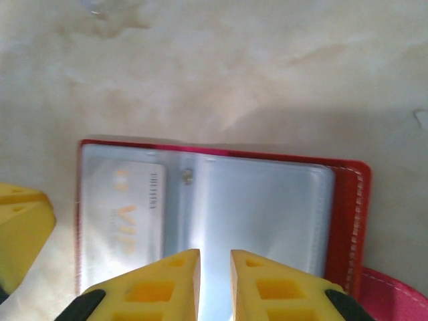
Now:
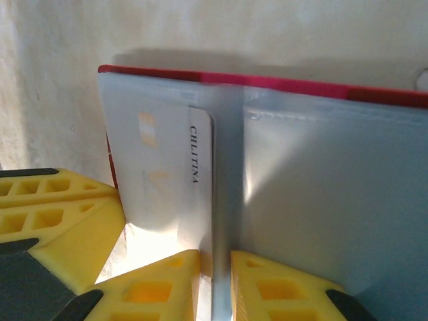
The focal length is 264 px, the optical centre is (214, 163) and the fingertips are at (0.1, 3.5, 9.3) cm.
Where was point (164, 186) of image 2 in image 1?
[131, 216]
